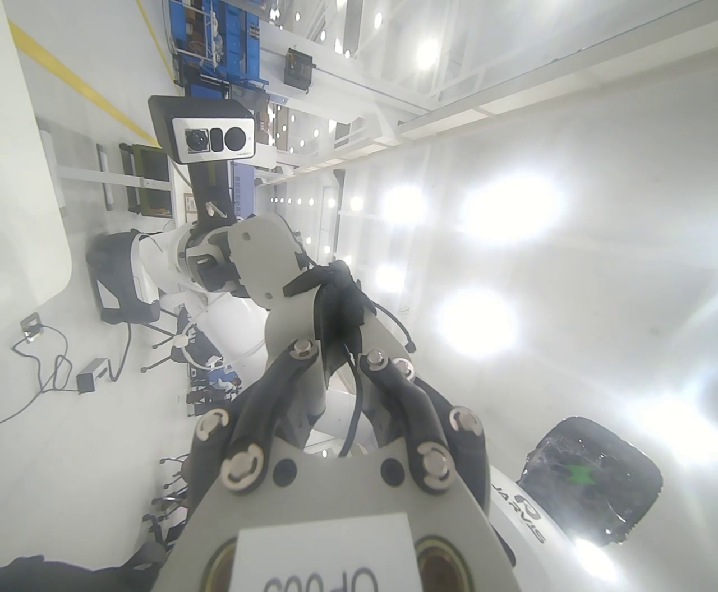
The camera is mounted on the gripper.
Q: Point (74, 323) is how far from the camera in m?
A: Approximately 1.55 meters
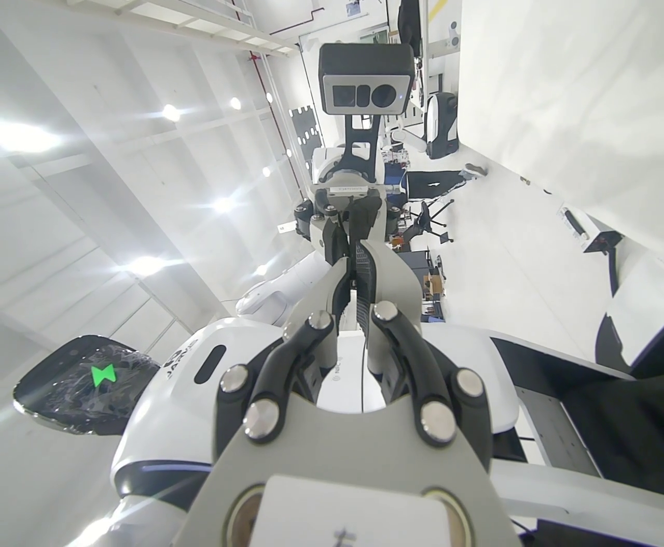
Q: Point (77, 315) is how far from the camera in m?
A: Approximately 3.13 meters
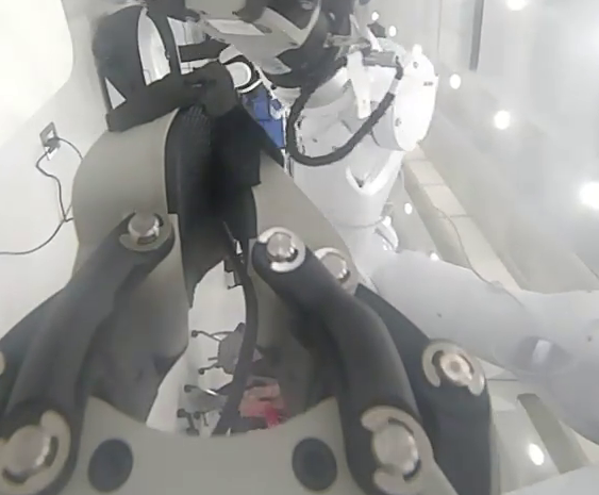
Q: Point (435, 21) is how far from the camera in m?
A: Approximately 6.54 meters
